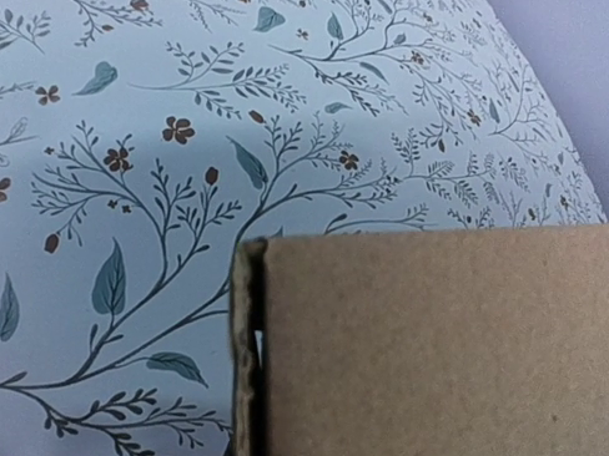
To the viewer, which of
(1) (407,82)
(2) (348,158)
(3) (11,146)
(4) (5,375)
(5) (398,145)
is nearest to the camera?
(4) (5,375)

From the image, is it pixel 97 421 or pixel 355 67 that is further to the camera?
pixel 355 67

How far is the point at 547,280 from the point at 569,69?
64.6 centimetres

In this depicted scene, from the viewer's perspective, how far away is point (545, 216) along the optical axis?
38.0cm

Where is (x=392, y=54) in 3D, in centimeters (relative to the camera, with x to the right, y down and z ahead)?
(7.5, -14.4, 33.0)

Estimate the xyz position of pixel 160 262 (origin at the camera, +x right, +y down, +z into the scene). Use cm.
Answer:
(-6.2, 1.5, 17.5)

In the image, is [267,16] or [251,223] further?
[267,16]

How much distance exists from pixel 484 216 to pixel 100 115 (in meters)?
0.277

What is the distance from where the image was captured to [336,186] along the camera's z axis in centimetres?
24.3

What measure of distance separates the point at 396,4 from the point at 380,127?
0.596 ft

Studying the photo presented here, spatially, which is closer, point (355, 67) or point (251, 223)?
point (251, 223)

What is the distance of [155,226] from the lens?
17.9cm

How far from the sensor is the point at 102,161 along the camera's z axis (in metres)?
0.176

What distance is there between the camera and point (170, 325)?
16.8cm

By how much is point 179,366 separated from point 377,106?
8.58 inches

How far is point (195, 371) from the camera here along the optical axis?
167 mm

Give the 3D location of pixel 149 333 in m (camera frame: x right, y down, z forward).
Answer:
(-0.063, 0.044, 0.162)

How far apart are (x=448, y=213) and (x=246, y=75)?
0.544 ft

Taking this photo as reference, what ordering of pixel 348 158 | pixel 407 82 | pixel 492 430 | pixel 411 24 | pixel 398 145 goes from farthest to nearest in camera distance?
pixel 411 24 → pixel 407 82 → pixel 398 145 → pixel 348 158 → pixel 492 430

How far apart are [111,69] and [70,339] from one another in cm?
13.7

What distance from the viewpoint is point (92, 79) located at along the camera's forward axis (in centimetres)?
18.6

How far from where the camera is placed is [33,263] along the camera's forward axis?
0.479 feet

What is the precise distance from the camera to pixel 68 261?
15.4 cm
